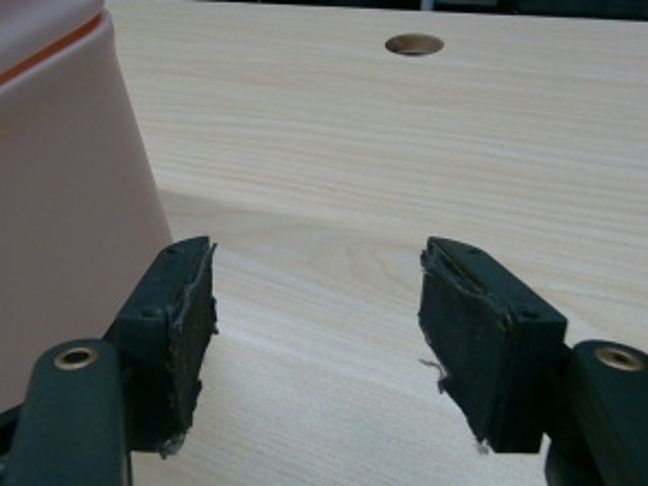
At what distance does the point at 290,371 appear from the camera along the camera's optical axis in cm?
19.2

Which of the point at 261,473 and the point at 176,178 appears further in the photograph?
the point at 176,178

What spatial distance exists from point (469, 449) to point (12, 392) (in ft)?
0.473

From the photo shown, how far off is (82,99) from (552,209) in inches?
9.09

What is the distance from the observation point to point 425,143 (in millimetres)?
309

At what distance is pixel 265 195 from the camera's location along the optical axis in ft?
0.900

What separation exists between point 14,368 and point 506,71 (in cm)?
38.0

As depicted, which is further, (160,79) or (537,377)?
(160,79)

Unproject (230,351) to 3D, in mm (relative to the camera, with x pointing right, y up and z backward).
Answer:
(-40, -46, -199)

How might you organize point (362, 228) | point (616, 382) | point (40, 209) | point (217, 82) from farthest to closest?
point (217, 82) → point (362, 228) → point (40, 209) → point (616, 382)

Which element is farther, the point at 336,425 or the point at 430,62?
the point at 430,62

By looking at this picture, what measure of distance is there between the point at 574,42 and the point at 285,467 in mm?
407

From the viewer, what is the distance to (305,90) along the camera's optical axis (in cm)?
36.6

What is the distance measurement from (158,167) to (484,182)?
0.198 m

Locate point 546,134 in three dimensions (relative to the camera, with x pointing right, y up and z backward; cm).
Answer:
(13.7, 6.8, -31.1)

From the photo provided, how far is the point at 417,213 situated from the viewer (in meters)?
0.261

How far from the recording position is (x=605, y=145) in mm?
301

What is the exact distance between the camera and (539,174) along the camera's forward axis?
28.3cm

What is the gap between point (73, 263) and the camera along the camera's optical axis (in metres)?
0.135

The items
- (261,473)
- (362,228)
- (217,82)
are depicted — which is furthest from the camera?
(217,82)

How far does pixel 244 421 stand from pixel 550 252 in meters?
0.162

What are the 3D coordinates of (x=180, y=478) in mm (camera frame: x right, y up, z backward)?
(-50, -82, -161)

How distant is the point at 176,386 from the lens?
70 mm
